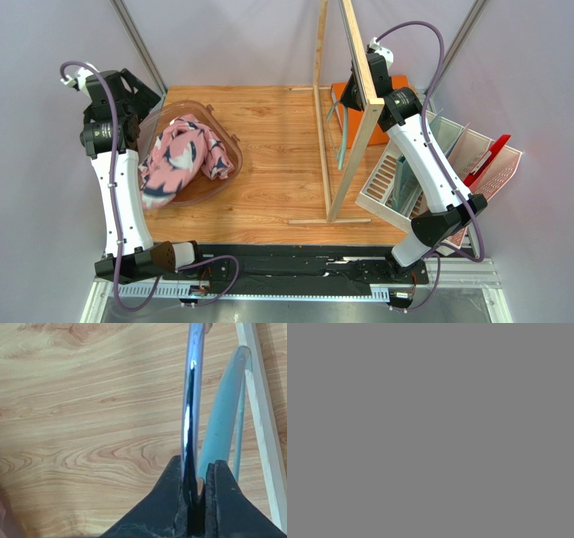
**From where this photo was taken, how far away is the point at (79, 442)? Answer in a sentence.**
Its depth is about 59.0 cm.

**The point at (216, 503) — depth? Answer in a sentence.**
The depth is 10.1 cm.

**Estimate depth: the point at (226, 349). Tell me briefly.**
Maybe 50.9 cm.

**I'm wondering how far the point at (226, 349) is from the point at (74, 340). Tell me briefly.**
Approximately 21.6 cm.

